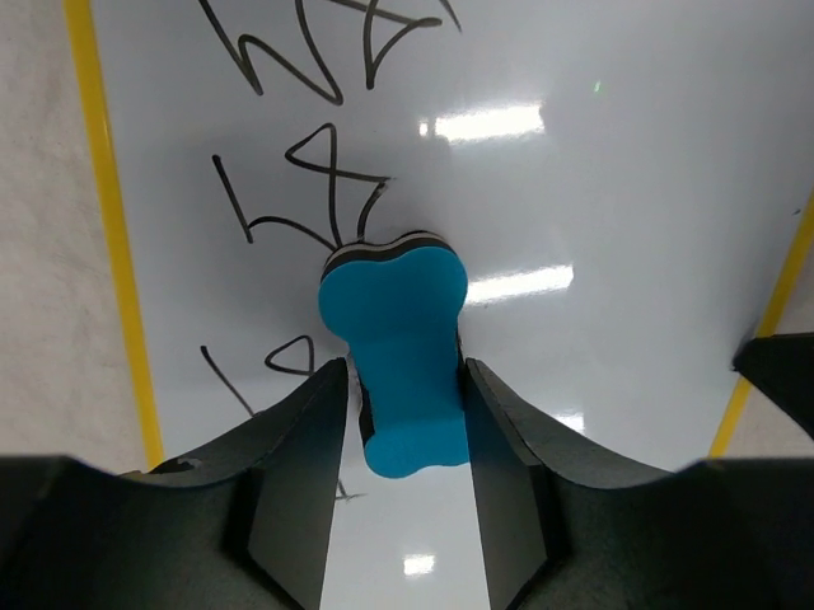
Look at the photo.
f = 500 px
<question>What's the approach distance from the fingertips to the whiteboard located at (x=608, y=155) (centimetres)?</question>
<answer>The whiteboard located at (x=608, y=155) is 4.1 centimetres ahead.</answer>
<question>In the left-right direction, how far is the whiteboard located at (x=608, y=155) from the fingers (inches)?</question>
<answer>2.3 inches to the right, more or less.</answer>
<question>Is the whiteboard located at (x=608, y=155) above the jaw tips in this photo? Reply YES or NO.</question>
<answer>YES.</answer>
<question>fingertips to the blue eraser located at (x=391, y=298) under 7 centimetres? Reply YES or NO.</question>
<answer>YES</answer>
